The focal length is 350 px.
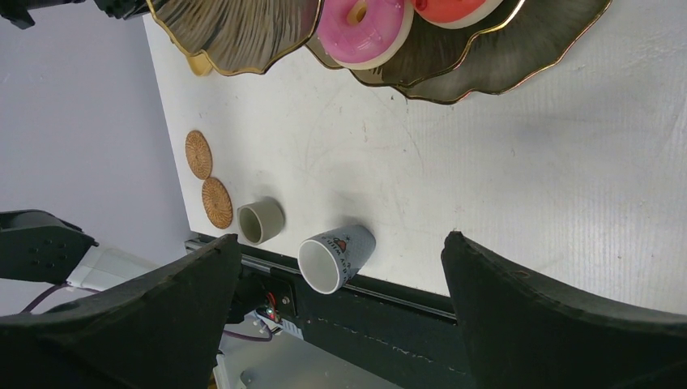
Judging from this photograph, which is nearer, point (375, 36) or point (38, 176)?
point (375, 36)

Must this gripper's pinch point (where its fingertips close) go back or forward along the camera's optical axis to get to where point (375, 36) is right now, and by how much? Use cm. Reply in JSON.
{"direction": "forward", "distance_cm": 7.0}

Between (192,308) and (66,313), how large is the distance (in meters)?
0.04

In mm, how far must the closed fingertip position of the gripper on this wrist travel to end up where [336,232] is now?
280

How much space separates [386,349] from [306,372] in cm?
23.4

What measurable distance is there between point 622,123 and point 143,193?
34.02 inches

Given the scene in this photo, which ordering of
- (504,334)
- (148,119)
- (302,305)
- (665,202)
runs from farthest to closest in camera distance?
(148,119), (302,305), (665,202), (504,334)

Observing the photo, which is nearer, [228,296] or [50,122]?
[228,296]

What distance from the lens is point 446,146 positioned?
0.37 m

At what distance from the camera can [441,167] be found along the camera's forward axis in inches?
14.79

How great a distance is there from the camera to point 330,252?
1.291 feet

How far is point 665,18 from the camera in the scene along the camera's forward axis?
24.0cm

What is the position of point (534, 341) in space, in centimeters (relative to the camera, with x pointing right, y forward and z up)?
(4.3, 7.8, -3.2)

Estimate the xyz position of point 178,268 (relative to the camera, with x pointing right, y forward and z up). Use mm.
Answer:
(-48, 101, -21)

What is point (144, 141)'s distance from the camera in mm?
788

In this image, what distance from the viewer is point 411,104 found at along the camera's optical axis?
0.38 meters

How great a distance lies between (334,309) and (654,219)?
1.370ft

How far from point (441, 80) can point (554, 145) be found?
0.372 ft

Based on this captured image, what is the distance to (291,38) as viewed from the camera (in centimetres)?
13.0

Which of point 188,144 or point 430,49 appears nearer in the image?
point 430,49

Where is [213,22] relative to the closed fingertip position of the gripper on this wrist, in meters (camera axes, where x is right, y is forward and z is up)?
(-0.059, 0.011, 0.098)

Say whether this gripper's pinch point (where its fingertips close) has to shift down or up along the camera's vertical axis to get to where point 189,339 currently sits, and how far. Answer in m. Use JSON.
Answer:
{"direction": "down", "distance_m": 0.023}

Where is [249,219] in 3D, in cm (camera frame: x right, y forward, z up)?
(-15.4, 56.8, -3.5)

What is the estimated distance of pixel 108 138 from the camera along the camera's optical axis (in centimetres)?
73.9

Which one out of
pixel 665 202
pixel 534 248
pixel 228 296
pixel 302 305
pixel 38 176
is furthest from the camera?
pixel 38 176

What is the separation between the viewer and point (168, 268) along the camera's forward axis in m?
0.10

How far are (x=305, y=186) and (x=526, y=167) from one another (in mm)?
305
